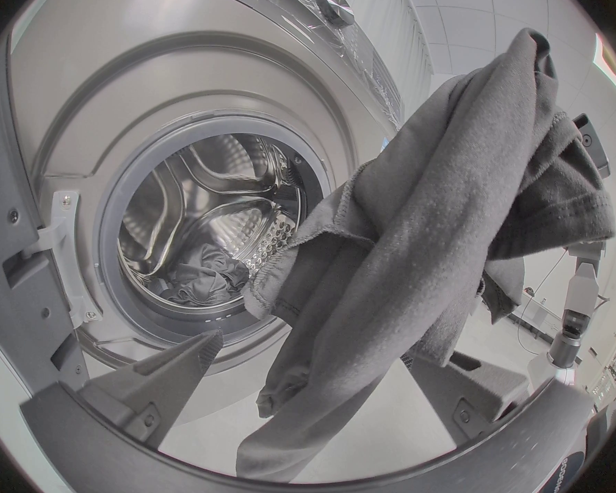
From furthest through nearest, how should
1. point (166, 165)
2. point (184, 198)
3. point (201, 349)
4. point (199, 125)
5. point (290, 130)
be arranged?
point (184, 198) → point (166, 165) → point (290, 130) → point (199, 125) → point (201, 349)

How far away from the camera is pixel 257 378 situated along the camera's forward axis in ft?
1.249

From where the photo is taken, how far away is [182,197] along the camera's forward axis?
0.354 meters

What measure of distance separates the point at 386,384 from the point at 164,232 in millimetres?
902

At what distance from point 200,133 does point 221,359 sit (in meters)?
0.333

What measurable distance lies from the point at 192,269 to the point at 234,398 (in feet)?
1.128

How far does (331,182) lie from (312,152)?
67 millimetres

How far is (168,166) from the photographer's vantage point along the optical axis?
0.305 m

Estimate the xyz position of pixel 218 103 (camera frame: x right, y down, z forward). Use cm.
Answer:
(-7.8, -12.6, 12.0)

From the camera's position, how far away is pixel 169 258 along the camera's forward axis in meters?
0.393

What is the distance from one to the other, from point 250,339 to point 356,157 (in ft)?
1.211

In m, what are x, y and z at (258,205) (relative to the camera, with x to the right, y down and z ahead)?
(-0.155, -0.131, 0.547)

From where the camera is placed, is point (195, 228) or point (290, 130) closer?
point (290, 130)

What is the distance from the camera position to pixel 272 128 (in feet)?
0.528

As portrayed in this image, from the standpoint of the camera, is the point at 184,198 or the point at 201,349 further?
the point at 184,198

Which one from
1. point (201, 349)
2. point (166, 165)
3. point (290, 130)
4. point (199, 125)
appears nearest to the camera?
point (201, 349)

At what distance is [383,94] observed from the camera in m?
0.231

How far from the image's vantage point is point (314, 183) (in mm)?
256

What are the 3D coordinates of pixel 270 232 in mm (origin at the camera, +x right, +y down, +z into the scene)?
(-122, -46, 571)

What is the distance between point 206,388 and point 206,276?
0.753ft

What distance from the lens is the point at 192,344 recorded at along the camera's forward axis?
0.072 metres

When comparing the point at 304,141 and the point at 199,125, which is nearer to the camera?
the point at 199,125

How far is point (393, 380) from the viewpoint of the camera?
1.941 ft
